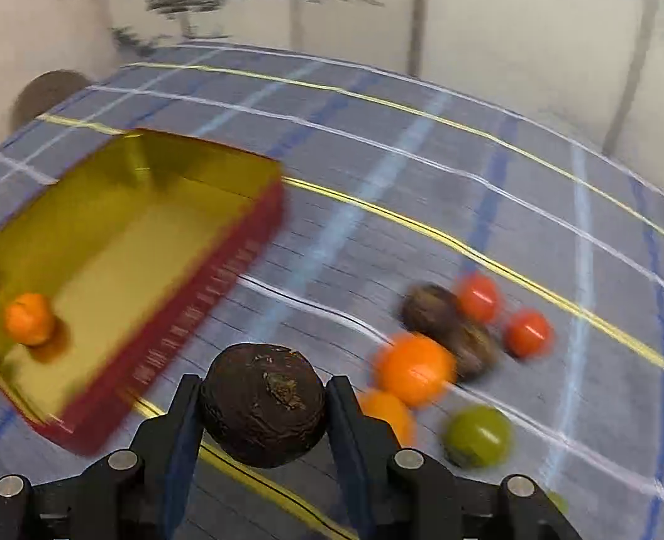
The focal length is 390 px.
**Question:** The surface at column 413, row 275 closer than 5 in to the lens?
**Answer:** no

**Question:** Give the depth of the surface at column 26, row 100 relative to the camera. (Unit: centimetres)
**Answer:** 111.1

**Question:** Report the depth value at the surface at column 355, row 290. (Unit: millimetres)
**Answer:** 255

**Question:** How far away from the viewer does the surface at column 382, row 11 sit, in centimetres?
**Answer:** 78.7

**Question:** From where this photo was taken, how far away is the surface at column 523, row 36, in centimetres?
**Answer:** 63.2

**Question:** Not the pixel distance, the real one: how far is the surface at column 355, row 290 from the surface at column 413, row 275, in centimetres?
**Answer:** 4.4

